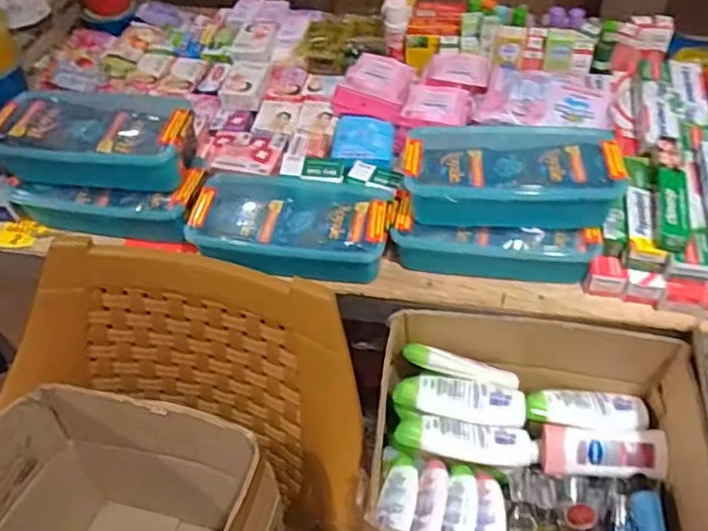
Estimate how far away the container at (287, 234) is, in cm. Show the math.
Endpoints: (188, 217), (386, 238)
True span ≈ 26.5 cm
Apparent span = √((386 - 188)² + (238 - 217)²) = 199 px
Focal length ≈ 600 px
Depth = focal length × true span / apparent span = 600 × 26.5 / 199 = 79.9 cm
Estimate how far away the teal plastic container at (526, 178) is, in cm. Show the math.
Endpoints: (402, 172), (624, 179)
True span ≈ 27.7 cm
Apparent span = √((624 - 402)² + (179 - 172)²) = 222 px
Depth = focal length × true span / apparent span = 600 × 27.7 / 222 = 74.9 cm
